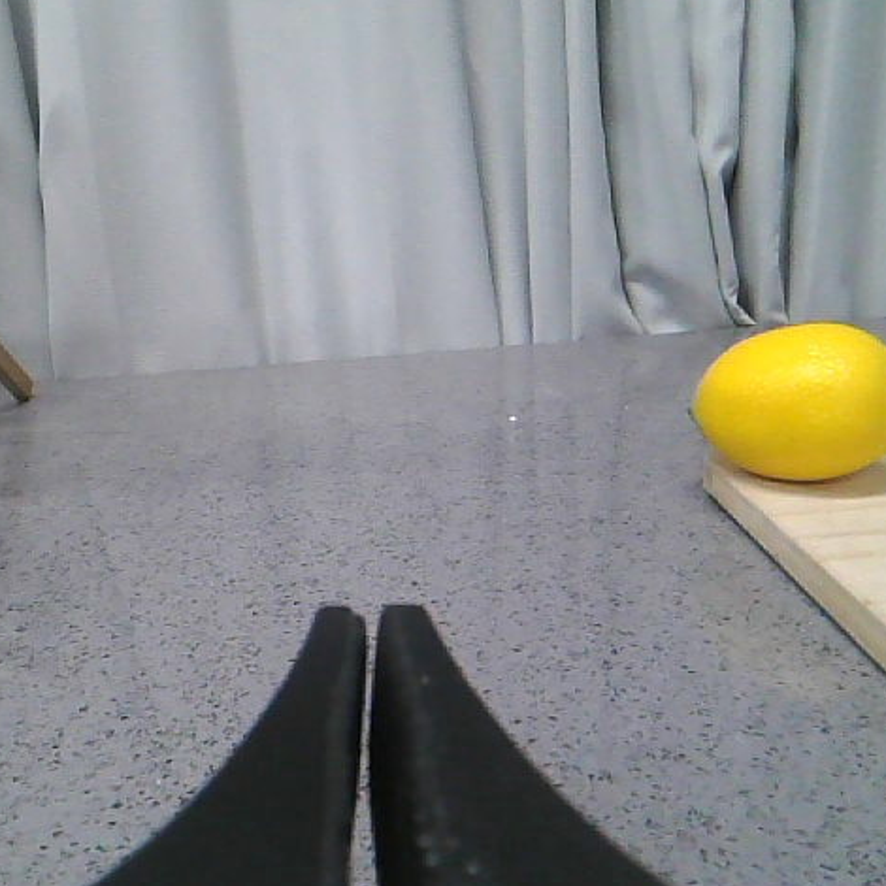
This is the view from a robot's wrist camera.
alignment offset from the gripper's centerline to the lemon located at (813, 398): Right 7.1 in, then down 2.2 in.
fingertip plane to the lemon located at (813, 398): 9.8 in.
